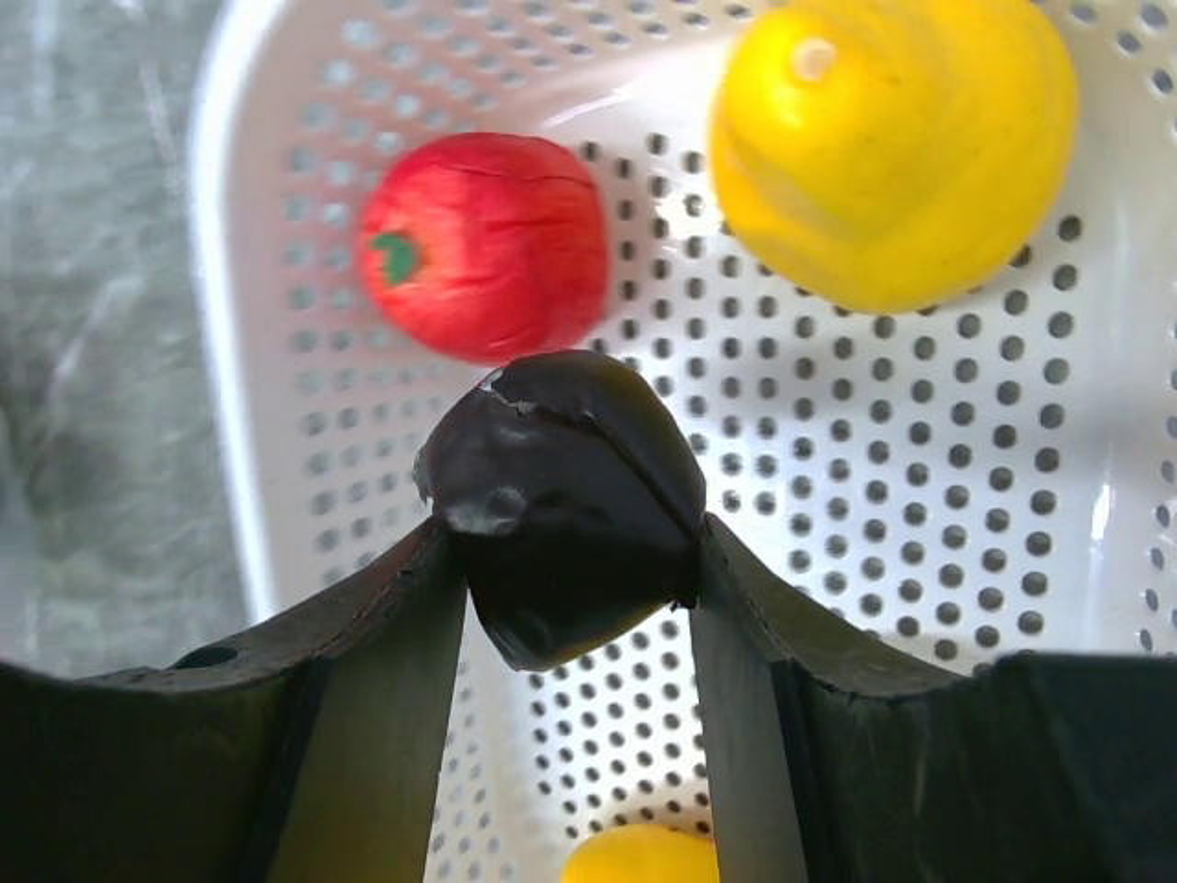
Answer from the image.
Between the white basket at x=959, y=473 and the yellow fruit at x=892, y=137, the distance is 11 cm.
